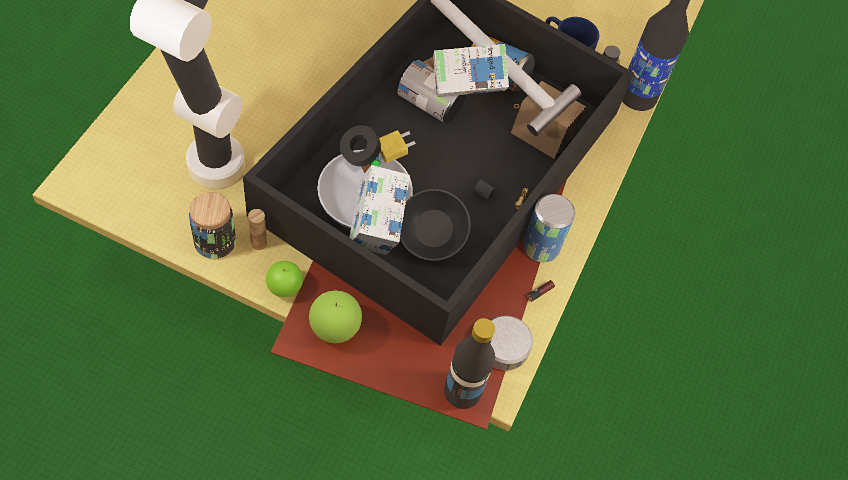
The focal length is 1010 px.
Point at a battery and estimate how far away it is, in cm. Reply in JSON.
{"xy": [540, 291], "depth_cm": 167.7}
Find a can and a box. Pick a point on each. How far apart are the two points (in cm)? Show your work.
Can: at (548, 227), depth ~ 162.2 cm
Box: at (470, 70), depth ~ 172.1 cm
Gap across the image ~ 29.6 cm
Depth gap = 172.1 - 162.2 = 9.9 cm
Total distance = sqrt(gap across the image**2 + depth gap**2) = sqrt(29.6**2 + 9.9**2) = 31.2 cm
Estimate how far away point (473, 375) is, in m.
1.46
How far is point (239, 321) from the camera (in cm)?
235.8
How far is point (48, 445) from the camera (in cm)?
216.7
